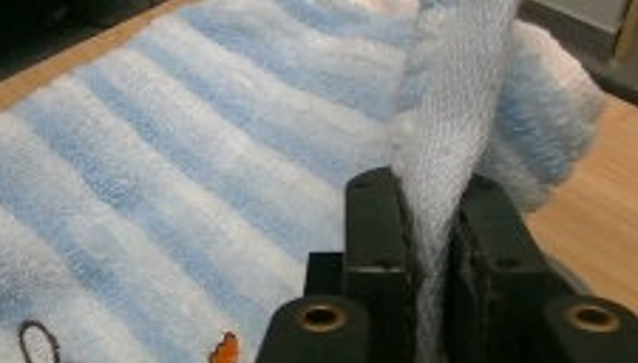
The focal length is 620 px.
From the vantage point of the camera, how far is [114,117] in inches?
6.55

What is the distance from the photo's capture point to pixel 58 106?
0.545ft

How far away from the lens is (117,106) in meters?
0.17

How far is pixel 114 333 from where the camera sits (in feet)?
0.43

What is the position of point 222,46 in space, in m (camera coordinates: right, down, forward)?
(-0.027, -0.038, 0.178)

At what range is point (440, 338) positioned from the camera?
0.294 ft

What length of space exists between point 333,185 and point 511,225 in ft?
0.20

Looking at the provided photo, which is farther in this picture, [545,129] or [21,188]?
[21,188]

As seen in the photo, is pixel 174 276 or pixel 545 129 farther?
pixel 174 276

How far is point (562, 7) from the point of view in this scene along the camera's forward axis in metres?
1.33

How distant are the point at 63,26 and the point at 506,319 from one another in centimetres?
152.2

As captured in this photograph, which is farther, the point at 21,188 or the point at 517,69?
the point at 21,188

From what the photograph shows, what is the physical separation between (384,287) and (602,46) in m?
1.43

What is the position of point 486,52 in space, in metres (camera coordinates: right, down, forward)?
(0.027, -0.021, 0.098)

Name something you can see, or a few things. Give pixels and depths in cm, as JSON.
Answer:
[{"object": "towel", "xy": [117, 211], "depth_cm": 15.1}]

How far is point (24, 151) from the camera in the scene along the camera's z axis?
15.5 centimetres

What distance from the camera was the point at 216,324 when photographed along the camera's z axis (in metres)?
0.12

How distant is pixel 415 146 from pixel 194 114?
82mm
